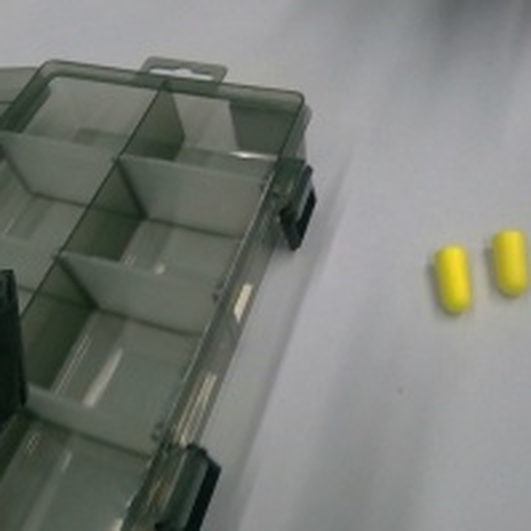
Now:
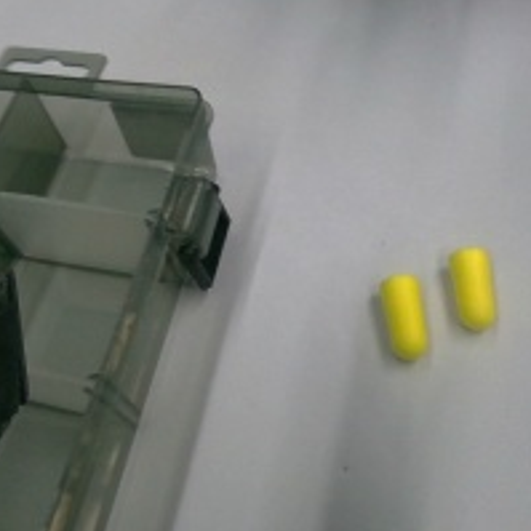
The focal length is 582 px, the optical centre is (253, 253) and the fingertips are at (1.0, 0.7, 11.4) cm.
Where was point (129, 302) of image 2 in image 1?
[234, 257]
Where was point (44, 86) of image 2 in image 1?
[179, 86]
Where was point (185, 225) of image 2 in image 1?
[287, 192]
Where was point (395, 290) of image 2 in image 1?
[447, 259]
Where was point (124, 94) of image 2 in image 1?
[242, 95]
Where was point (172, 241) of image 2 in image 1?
[275, 205]
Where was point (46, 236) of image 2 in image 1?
[172, 200]
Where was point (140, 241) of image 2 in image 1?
[250, 205]
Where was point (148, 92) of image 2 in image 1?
[261, 94]
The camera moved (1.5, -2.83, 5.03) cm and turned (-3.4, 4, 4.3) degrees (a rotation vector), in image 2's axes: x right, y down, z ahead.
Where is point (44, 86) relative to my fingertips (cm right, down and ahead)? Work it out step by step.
In image 1: (179, 86)
Lens distortion: small
Without the rotation = (179, 86) rotated by (3.4, -4, -4.3) degrees = (121, 53)
Disparity in x = 121 - 44 = 77 px
Pixels from centre = 121 - 253 = -132 px
Depth = (focal length * move right - pixels from centre * move ahead) / disparity = (582 * 1.5 - (-132) * 5.03) / 77 = (873 - (-663.96)) / 77 = 1536.96 / 77 = 20.0 cm
Right of the camera = (x - centre x) * depth / focal length = (44 - 253) * 20.0 / 582 = -7.2 cm
Down from the camera = (y - centre y) * depth / focal length = (86 - 253) * 20.0 / 582 = -5.7 cm
Offset = (right, down, depth) - fingertips = (-7.2, -5.7, 20.0) - (1.0, 0.7, 11.4) = (-8.2, -6.4, 8.6) cm
Is that point where the fingertips would close? no
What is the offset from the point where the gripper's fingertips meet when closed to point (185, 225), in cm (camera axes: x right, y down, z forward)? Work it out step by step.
In image 1: (287, 192)
Lens distortion: small
Without the rotation = (287, 192) rotated by (3.4, -4, -4.3) degrees = (240, 156)
Disparity in y = 156 - 225 = -69 px
Pixels from centre = 156 - 253 = -97 px
Depth = (focal length * move down - pixels from centre * move ahead) / disparity = (582 * (-2.83) - (-97) * 5.03) / (-69) = (-1647.06 - (-487.91)) / (-69) = -1159.15 / (-69) = 16.8 cm
Right of the camera = (x - centre x) * depth / focal length = (185 - 253) * 16.8 / 582 = -2.0 cm
Down from the camera = (y - centre y) * depth / focal length = (225 - 253) * 16.8 / 582 = -0.8 cm
Offset = (right, down, depth) - fingertips = (-2.0, -0.8, 16.8) - (1.0, 0.7, 11.4) = (-3.0, -1.5, 5.4) cm
Is that point where the fingertips would close? no
